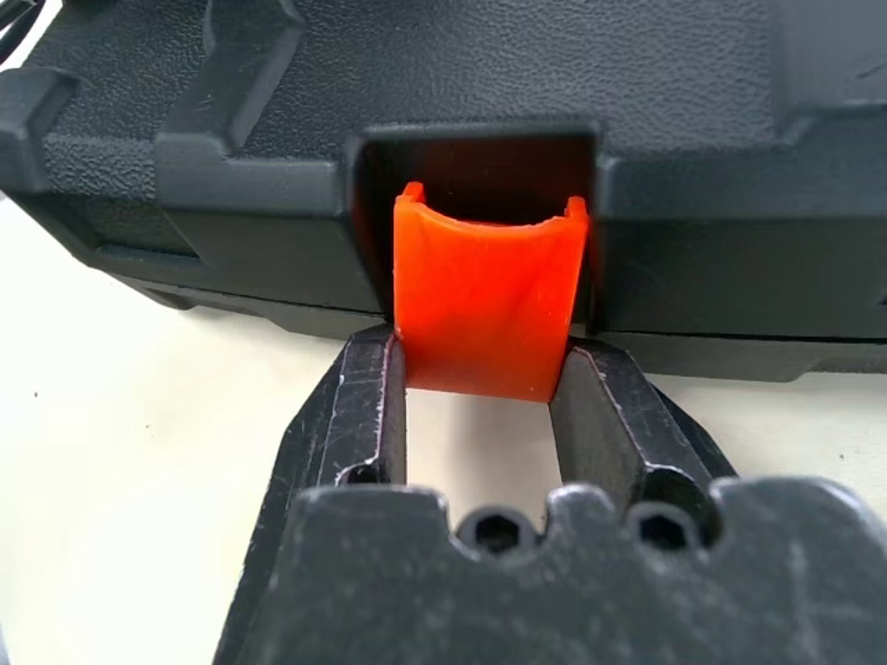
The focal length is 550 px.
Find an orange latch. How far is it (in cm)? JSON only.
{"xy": [485, 291], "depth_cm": 8.3}
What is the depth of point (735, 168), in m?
0.066
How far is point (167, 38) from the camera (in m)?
0.111
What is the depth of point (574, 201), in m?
0.079
